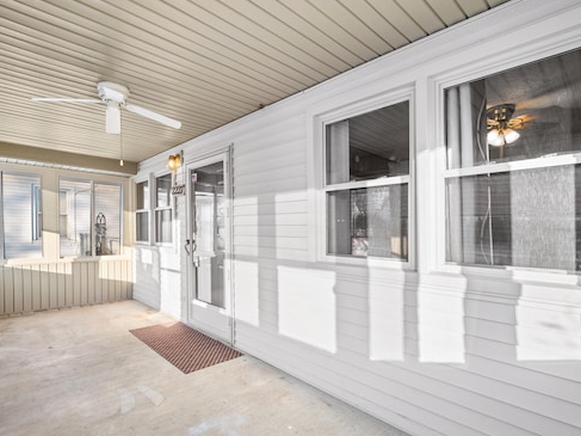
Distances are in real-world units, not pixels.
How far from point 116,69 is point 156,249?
11.6ft

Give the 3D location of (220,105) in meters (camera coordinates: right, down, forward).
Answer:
(-0.74, -1.17, 3.47)

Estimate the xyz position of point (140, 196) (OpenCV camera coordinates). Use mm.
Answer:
(-2947, -411, 6383)

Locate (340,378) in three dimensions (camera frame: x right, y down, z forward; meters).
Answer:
(0.42, 1.34, 2.68)

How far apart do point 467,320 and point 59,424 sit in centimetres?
294

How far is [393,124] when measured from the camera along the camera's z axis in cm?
254

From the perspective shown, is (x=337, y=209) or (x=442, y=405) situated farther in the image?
(x=337, y=209)

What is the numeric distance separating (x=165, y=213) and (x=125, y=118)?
1.99m

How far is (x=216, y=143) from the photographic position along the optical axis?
4.20 meters

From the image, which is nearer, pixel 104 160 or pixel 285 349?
pixel 285 349

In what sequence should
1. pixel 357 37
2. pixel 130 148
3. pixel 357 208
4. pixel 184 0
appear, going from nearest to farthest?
pixel 184 0 → pixel 357 37 → pixel 357 208 → pixel 130 148

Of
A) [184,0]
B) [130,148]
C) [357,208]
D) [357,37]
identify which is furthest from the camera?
[130,148]

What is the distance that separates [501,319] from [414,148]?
47.7 inches

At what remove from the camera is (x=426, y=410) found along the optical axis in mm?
2152

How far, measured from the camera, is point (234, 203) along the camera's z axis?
3.86 meters

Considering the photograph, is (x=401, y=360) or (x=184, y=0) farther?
(x=401, y=360)

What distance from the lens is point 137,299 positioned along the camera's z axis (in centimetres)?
625

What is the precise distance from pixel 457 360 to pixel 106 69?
3.37 metres

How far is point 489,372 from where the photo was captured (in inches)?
75.3

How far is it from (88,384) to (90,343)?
1.21 metres

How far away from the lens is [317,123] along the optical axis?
3.00 m

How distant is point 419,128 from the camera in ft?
7.43

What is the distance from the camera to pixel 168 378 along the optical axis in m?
3.05
